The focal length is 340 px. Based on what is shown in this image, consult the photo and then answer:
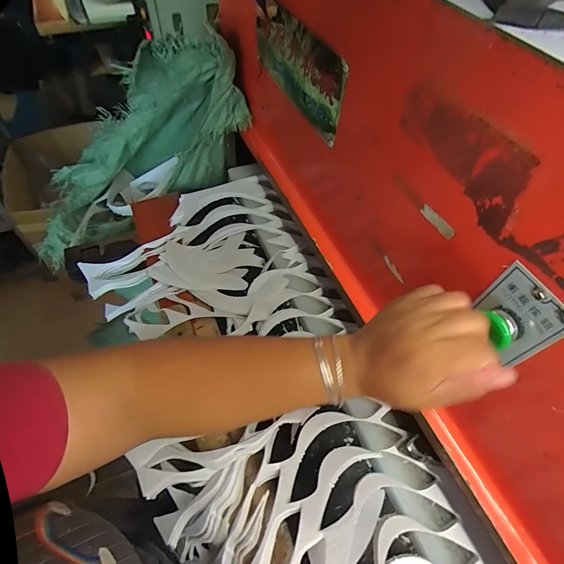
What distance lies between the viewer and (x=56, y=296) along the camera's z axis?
5.012 feet

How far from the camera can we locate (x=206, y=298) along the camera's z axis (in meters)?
0.562

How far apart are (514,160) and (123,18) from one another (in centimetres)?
125.3

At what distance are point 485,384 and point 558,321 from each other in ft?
0.228

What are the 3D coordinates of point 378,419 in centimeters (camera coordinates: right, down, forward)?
(13.4, 19.2, 46.7)

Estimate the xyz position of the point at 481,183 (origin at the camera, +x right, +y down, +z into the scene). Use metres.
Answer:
(0.159, -0.079, 0.268)

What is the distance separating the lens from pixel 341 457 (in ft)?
1.408

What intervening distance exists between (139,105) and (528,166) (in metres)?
0.696

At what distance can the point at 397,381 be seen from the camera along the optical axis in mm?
252

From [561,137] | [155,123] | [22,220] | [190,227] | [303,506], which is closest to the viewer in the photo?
[561,137]

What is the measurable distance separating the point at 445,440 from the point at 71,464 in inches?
14.69

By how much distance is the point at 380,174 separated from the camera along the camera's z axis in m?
0.655

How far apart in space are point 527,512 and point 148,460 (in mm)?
480

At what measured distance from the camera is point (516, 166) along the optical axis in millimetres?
238

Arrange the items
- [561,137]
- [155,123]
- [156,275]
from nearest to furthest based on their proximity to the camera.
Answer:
[561,137], [156,275], [155,123]

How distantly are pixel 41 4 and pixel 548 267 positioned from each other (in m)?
1.474

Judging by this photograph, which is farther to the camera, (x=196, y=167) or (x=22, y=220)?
(x=22, y=220)

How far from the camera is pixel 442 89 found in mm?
271

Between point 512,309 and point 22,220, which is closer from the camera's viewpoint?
point 512,309

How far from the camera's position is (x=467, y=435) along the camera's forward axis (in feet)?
1.576

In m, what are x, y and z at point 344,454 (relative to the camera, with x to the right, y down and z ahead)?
(0.081, 0.222, 0.433)

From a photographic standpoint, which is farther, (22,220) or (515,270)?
(22,220)

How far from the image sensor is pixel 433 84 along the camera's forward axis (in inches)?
10.86
